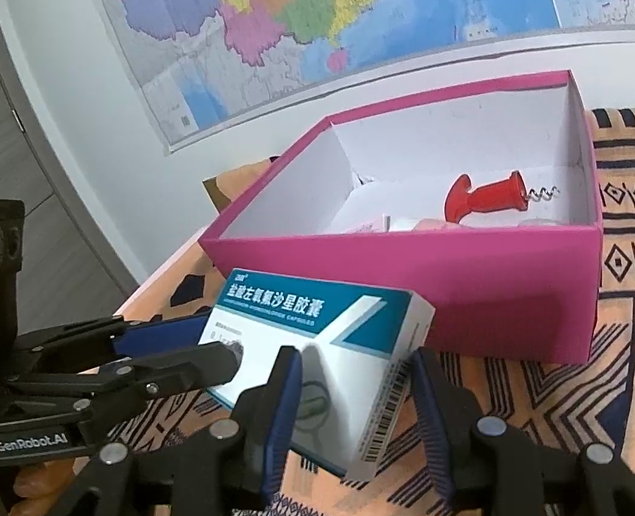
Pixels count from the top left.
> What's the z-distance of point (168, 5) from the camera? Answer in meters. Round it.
0.50m
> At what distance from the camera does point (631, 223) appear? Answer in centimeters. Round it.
23cm
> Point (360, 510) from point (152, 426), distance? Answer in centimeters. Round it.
22cm
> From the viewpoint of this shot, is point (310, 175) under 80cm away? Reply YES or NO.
YES
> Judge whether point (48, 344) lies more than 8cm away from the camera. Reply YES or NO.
YES
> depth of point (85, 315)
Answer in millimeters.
1256mm
